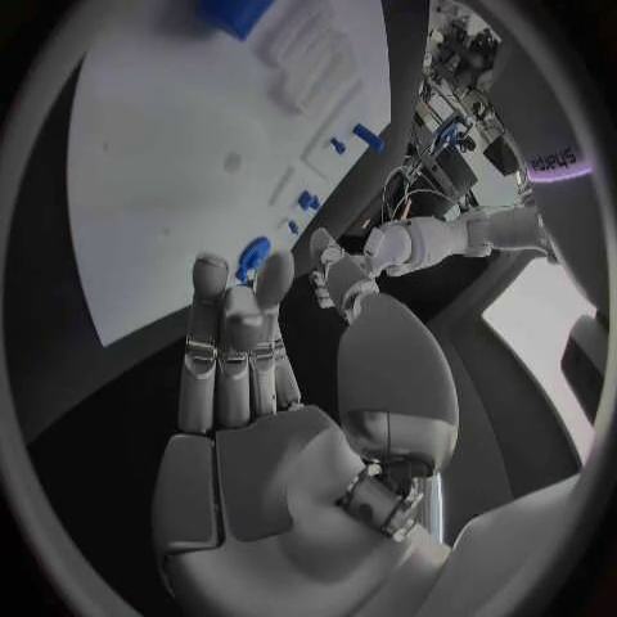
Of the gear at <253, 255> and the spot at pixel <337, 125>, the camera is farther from the gear at <253, 255>.
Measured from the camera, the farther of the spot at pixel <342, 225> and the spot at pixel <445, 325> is the spot at pixel <445, 325>.
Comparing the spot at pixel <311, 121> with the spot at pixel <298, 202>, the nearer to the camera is the spot at pixel <311, 121>.
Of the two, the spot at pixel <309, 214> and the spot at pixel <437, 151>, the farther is the spot at pixel <437, 151>.
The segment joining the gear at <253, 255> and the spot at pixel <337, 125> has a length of 19.9 cm.
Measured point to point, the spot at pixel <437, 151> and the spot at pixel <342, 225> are 112.0 cm apart.
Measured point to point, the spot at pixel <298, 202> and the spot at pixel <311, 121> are 11.1 cm apart.
